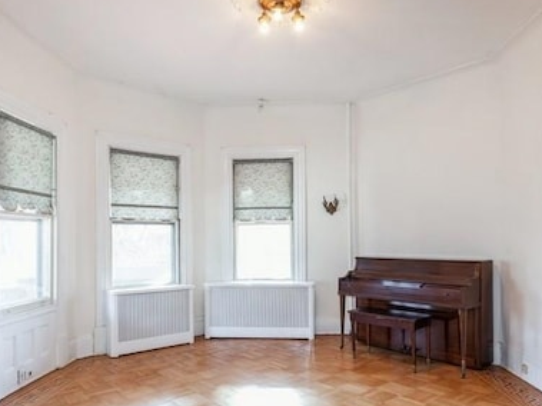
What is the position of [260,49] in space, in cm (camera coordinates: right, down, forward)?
(-9, -136, 393)

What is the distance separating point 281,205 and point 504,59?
279cm

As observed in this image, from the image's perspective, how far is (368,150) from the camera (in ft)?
17.2

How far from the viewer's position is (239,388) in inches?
133

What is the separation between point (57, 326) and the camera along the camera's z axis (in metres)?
3.91

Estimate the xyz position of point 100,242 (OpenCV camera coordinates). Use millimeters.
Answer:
(-1782, 419, 4458)

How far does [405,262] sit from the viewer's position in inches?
173

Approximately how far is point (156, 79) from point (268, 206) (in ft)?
6.47

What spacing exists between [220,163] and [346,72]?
6.20ft

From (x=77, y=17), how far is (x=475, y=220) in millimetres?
3959

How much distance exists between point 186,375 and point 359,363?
1.63m

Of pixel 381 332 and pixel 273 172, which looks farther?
pixel 273 172

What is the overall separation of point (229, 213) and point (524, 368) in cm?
344

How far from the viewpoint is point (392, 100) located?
16.6 feet

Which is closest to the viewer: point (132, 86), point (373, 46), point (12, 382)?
point (12, 382)

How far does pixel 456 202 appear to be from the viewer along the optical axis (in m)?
4.44

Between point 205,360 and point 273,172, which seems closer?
point 205,360

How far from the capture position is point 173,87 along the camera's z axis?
485cm

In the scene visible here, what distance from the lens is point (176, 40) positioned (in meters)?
3.73

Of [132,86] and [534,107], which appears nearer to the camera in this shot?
[534,107]

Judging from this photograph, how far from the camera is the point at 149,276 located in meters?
4.87

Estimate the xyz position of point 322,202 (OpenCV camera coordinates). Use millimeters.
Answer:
(633, 2, 5319)

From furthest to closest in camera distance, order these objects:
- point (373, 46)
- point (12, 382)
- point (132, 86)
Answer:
point (132, 86), point (373, 46), point (12, 382)
